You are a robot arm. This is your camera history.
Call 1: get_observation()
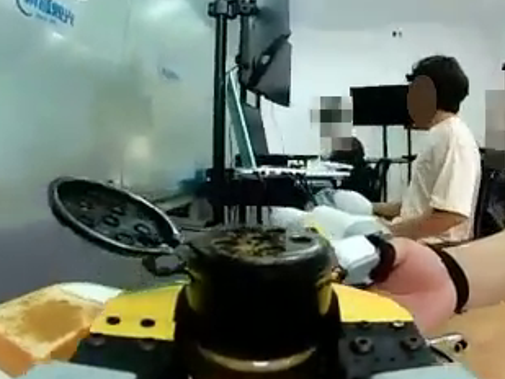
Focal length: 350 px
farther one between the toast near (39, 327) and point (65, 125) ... point (65, 125)
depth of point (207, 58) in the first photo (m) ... 2.00
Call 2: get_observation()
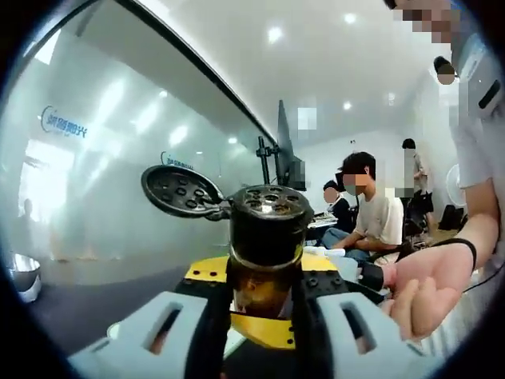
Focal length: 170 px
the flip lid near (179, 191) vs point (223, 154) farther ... point (223, 154)
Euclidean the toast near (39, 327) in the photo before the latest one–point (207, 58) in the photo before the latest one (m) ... 2.02
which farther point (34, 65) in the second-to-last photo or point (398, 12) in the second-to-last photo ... point (398, 12) in the second-to-last photo
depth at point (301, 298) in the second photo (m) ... 0.07
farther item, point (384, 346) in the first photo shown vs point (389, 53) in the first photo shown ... point (389, 53) in the first photo shown
